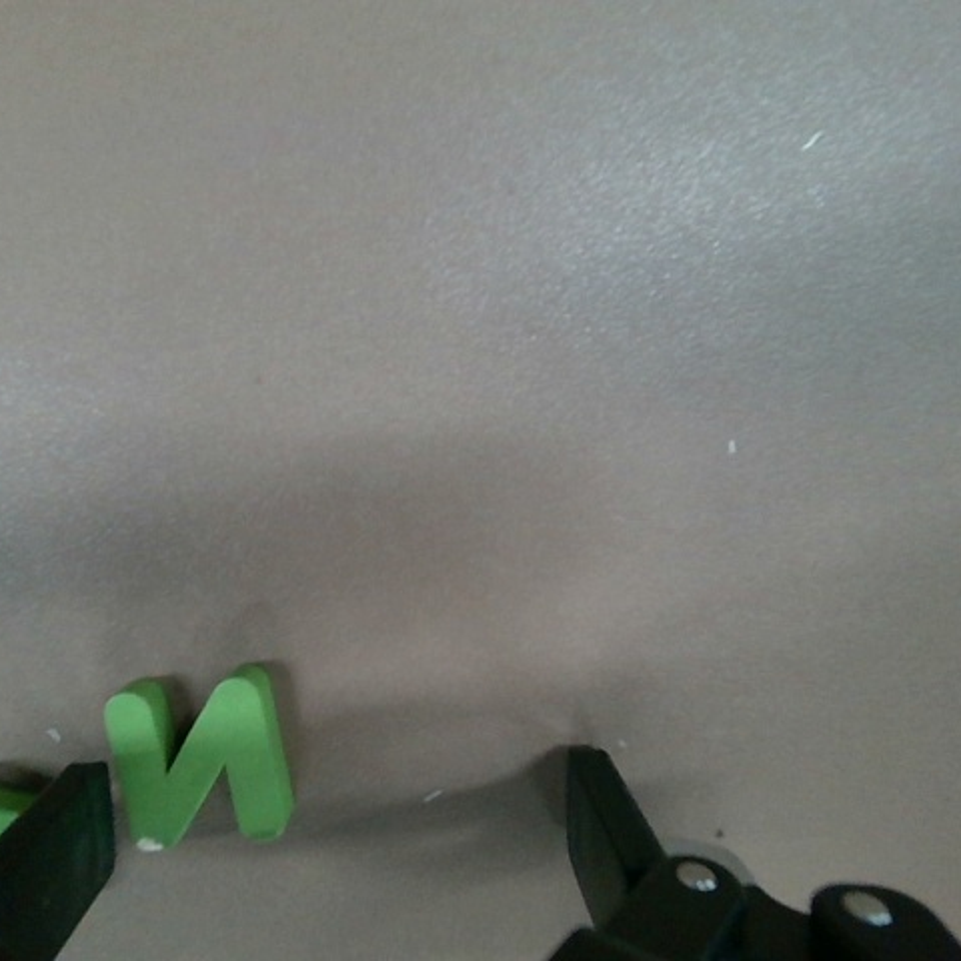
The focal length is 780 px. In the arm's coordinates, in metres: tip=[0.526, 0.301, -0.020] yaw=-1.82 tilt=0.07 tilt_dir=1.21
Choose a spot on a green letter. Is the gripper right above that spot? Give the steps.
Green letter: at (233, 735)
Spot straight below the gripper: (339, 765)
Gap right in the picture ~ -0.016 m
Gap up in the picture ~ 0.015 m
Picture right, in the arm's axes = (cos(yaw), sin(yaw)) = (cos(-1.82), sin(-1.82)) = (-0.247, -0.969)
Picture up, in the arm's axes = (-sin(yaw), cos(yaw)) = (0.969, -0.247)
Move = gap right * picture right + gap up * picture up = -0.016 * (-0.247, -0.969) + 0.015 * (0.969, -0.247) = (0.018, 0.012) m
New position = tip + move = (0.526, 0.301) + (0.018, 0.012) = (0.544, 0.313) m
Length of the move = sqrt(0.018**2 + 0.012**2) = 0.022 m
Lined up (within 0.02 m)? 0.022 >= 0.02, so no
